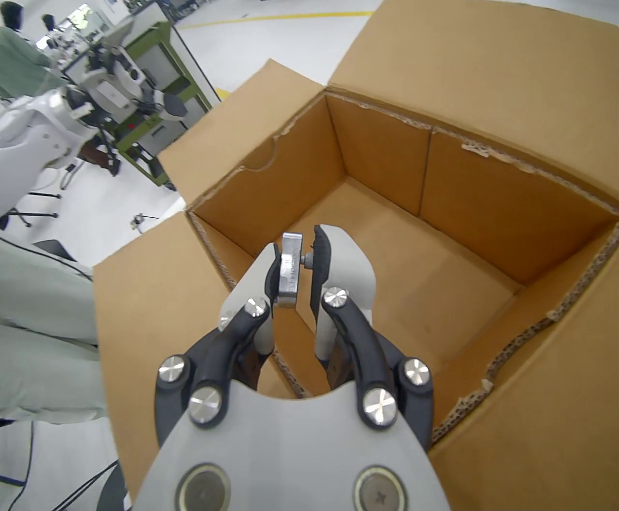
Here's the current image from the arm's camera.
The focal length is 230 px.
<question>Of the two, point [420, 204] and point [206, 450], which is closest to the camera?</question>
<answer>point [206, 450]</answer>
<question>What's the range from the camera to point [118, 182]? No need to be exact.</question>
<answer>1.93 m</answer>
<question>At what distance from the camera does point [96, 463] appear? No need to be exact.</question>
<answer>0.97 m</answer>
